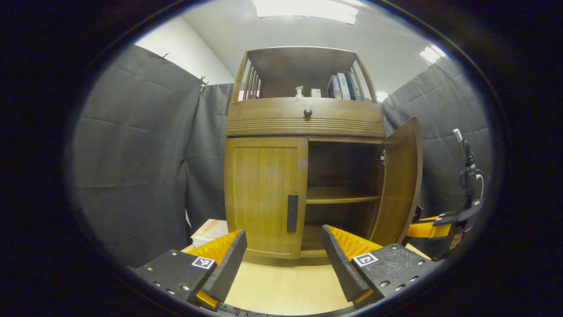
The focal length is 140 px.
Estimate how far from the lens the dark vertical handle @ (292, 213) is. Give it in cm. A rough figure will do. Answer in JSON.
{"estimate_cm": 41}
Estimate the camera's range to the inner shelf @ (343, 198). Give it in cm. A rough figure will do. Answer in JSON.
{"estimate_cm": 46}
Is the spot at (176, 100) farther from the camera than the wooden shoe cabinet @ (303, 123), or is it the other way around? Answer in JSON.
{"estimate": "spot at (176, 100)"}
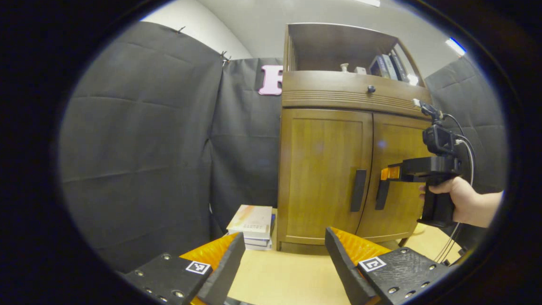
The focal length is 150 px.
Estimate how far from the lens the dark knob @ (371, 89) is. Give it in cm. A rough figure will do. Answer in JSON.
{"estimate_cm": 36}
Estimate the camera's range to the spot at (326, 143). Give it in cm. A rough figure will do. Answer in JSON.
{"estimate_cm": 43}
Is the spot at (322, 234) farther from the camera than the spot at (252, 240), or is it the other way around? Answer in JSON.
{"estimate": "spot at (252, 240)"}
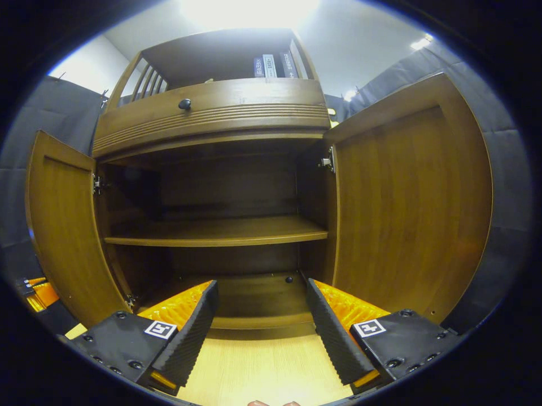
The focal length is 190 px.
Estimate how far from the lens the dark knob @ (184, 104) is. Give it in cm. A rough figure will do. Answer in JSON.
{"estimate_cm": 27}
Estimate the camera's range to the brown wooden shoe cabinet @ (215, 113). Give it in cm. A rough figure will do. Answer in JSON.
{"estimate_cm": 29}
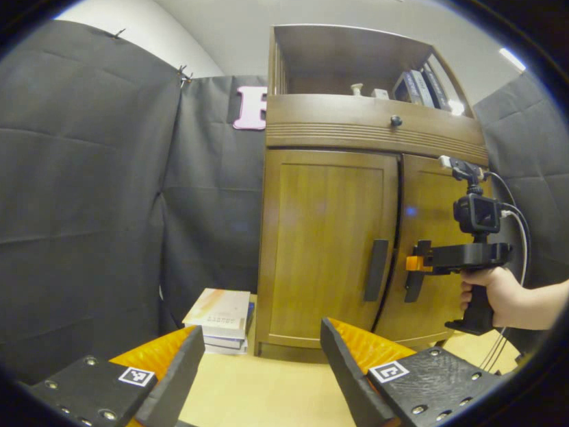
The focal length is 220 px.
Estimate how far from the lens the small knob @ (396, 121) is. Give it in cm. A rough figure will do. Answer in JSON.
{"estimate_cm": 40}
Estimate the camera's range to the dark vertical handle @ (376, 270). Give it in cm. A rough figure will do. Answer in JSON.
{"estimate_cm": 41}
